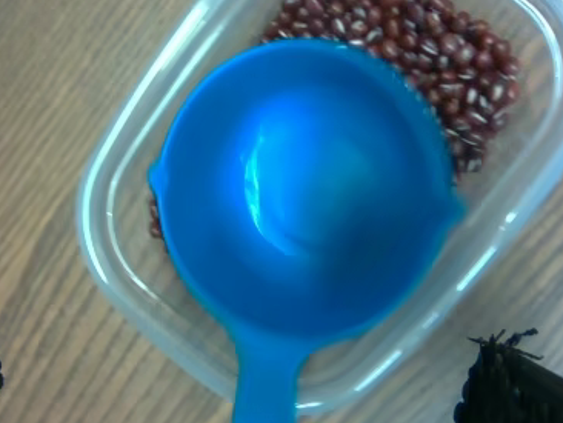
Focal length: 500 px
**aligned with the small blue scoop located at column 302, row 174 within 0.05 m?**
Yes

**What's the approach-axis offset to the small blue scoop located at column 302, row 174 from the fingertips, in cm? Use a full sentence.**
Along the tool axis, the small blue scoop located at column 302, row 174 sits beyond the tool tip by 8.4 cm.

